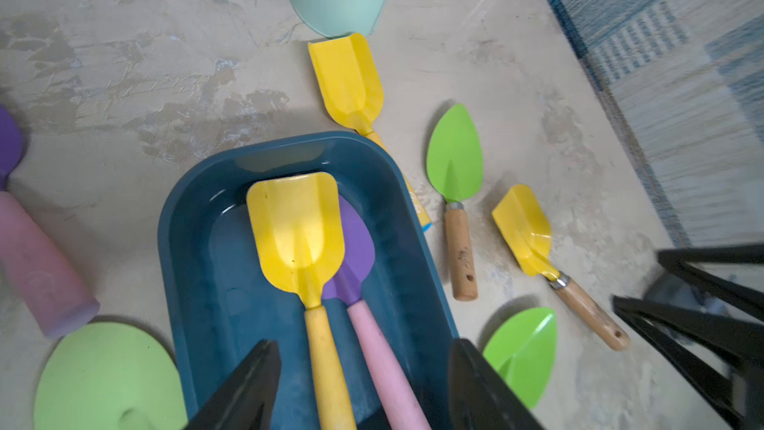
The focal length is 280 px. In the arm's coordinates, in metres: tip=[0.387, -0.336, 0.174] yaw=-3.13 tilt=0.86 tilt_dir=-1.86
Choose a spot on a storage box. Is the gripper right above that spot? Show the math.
Storage box: pixel (188, 253)
Spot straight below the gripper: (308, 322)
Offset right in the picture ~ -0.084 m
Offset up in the picture ~ 0.043 m
Picture right, in the arm's axes = (cos(yaw), sin(yaw)) = (cos(-3.13), sin(-3.13)) = (-1.000, -0.012)
Picture up, in the arm's axes = (-sin(yaw), cos(yaw)) = (0.012, -1.000)
Move = offset right * picture right + offset up * picture up = -0.084 * (-1.000, -0.012) + 0.043 * (0.012, -1.000) = (0.085, -0.042) m
Goal = tip + move = (0.387, -0.336) + (0.085, -0.042) = (0.472, -0.378) m
Distance to move = sqrt(0.085**2 + (-0.042)**2) = 0.095 m
Lined up (within 0.02 m)? 0.095 >= 0.02, so no
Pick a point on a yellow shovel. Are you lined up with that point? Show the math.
Yellow shovel: pixel (296, 231)
Spot straight below the gripper: (308, 322)
Offset right in the picture ~ -0.014 m
Offset up in the picture ~ 0.064 m
Picture right, in the arm's axes = (cos(yaw), sin(yaw)) = (cos(-3.13), sin(-3.13)) = (-1.000, -0.012)
Picture up, in the arm's axes = (-sin(yaw), cos(yaw)) = (0.012, -1.000)
Move = offset right * picture right + offset up * picture up = -0.014 * (-1.000, -0.012) + 0.064 * (0.012, -1.000) = (0.015, -0.064) m
Goal = tip + move = (0.387, -0.336) + (0.015, -0.064) = (0.402, -0.400) m
Distance to move = sqrt(0.015**2 + (-0.064)**2) = 0.066 m
Lined up (within 0.02 m)? 0.066 >= 0.02, so no
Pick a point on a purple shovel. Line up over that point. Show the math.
Purple shovel: pixel (359, 248)
Spot straight below the gripper: (308, 322)
Offset right in the picture ~ 0.041 m
Offset up in the picture ~ 0.055 m
Picture right, in the arm's axes = (cos(yaw), sin(yaw)) = (cos(-3.13), sin(-3.13)) = (-1.000, -0.012)
Picture up, in the arm's axes = (-sin(yaw), cos(yaw)) = (0.012, -1.000)
Move = offset right * picture right + offset up * picture up = 0.041 * (-1.000, -0.012) + 0.055 * (0.012, -1.000) = (-0.040, -0.055) m
Goal = tip + move = (0.387, -0.336) + (-0.040, -0.055) = (0.347, -0.391) m
Distance to move = sqrt((-0.040)**2 + (-0.055)**2) = 0.068 m
Already lined up (within 0.02 m)? 0.068 >= 0.02, so no
